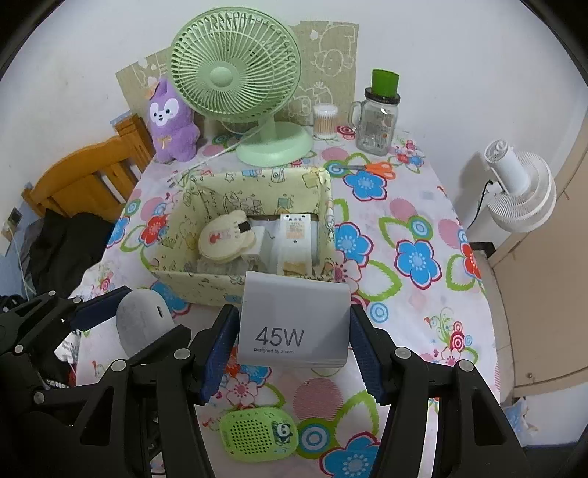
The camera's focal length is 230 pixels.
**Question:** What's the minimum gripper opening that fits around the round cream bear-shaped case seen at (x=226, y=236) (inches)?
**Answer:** about 3.0 in

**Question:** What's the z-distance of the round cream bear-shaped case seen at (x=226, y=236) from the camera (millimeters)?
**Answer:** about 287 mm

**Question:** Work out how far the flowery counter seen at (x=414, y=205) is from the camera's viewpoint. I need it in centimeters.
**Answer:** about 36.1 cm

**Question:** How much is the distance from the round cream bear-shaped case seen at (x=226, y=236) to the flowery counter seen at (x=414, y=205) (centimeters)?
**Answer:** about 32.3 cm

